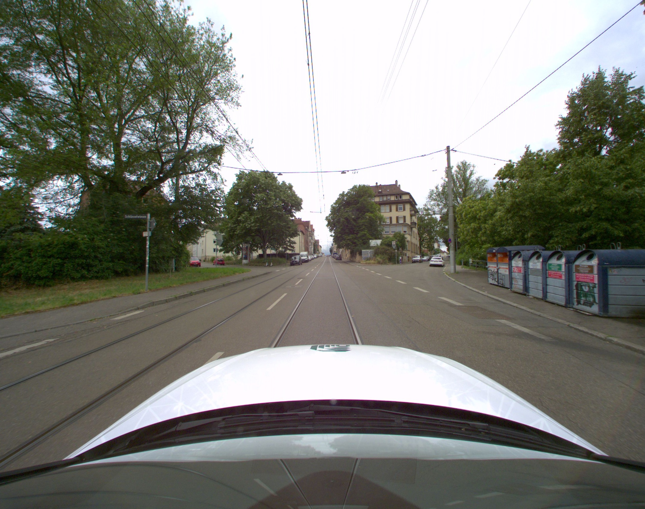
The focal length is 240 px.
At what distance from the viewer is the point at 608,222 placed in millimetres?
9976

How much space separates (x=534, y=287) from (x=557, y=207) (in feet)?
17.9

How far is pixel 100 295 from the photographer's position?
889 centimetres

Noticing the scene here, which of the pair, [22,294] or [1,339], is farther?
[22,294]

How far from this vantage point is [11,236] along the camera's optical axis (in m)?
31.7

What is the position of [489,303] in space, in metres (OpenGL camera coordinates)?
(5.54, -1.70, -8.21)

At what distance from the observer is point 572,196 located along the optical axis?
1106 cm

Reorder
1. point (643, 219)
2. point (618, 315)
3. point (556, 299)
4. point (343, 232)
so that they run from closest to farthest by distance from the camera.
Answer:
point (618, 315), point (556, 299), point (643, 219), point (343, 232)

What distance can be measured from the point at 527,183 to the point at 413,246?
58.6m

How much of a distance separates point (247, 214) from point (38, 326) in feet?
106

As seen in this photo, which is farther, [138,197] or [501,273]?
[138,197]

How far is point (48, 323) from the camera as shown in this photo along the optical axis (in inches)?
236

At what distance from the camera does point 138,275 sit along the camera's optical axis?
15.2 metres

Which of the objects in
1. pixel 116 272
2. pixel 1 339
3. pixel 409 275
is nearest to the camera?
pixel 1 339

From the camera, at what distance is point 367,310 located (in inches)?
264

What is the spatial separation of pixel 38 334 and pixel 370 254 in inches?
1709

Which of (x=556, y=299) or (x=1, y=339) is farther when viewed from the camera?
(x=556, y=299)

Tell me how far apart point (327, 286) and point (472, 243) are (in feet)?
66.9

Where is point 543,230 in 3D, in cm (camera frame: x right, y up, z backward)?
(1154, 118, -1285)

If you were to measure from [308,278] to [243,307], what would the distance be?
856cm

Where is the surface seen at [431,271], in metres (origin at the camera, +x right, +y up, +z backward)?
(10.39, -1.80, -24.06)

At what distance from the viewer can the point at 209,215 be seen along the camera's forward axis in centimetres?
1826

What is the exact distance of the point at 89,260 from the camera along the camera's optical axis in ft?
39.2
